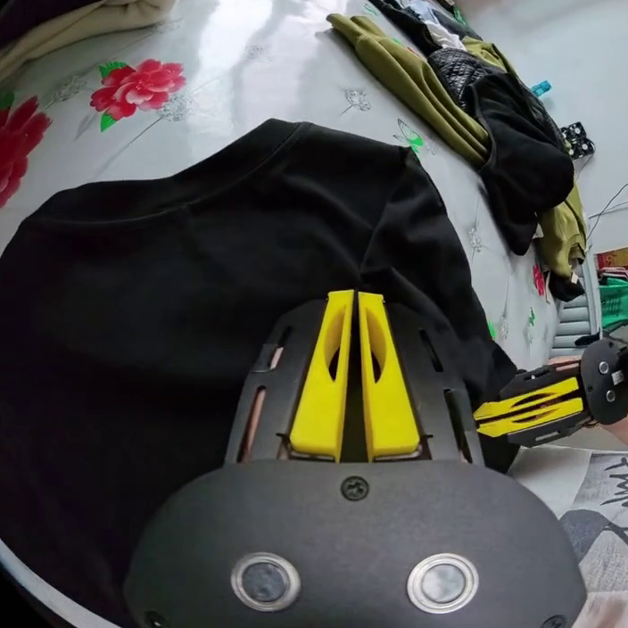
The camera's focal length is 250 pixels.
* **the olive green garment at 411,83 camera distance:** 265 mm.
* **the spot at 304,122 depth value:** 196 mm.
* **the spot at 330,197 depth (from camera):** 213 mm.
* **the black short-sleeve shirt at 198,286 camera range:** 173 mm.
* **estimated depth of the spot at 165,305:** 161 mm.
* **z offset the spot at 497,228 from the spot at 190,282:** 214 mm.
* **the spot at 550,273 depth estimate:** 519 mm.
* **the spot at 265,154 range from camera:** 188 mm.
